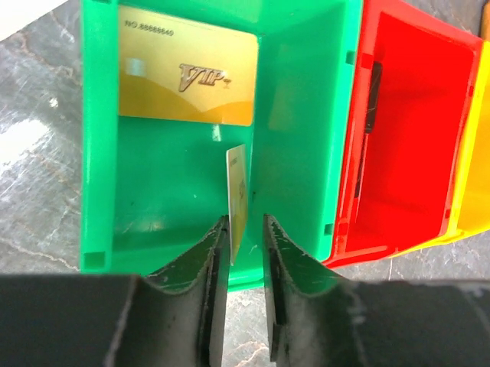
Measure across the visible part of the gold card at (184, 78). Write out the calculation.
Physical span ~ 5.6 cm
Edge pixels: (181, 119), (189, 20)
Span in the image = sqrt((189 - 181)**2 + (119 - 20)**2) = 99 px
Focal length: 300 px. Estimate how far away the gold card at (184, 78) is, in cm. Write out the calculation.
Distance from the camera = focal length * physical span / span in the image = 300 * 5.6 / 99 = 17.0 cm
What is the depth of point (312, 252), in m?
0.165
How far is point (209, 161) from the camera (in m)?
0.200
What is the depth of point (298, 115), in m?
0.172
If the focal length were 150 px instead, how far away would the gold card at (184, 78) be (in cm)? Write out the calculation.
Distance from the camera = focal length * physical span / span in the image = 150 * 5.6 / 99 = 8.5 cm
